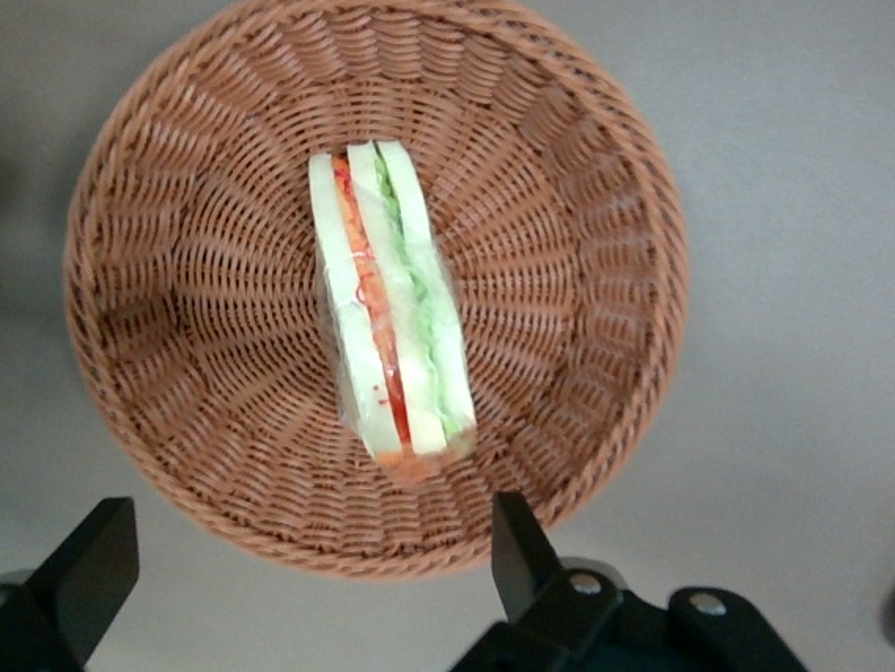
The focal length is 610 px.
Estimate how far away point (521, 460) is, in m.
0.332
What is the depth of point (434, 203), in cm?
30.8
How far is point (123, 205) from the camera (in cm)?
28.6
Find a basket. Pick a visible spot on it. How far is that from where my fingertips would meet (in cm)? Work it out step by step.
Where the fingertips would meet: pixel (350, 498), depth ≈ 16.3 cm
Basket: pixel (546, 180), depth ≈ 31.5 cm
Forward = object depth - fingertip depth = 31.5 - 16.3 = 15.2 cm
Right of the fingertips ≈ 9.0 cm
Down from the fingertips ≈ -11.6 cm
Straight-line distance = sqrt(forward^2 + right^2 + down^2) = sqrt(15.2^2 + 9.0^2 + (-11.6)^2) = 21.1 cm
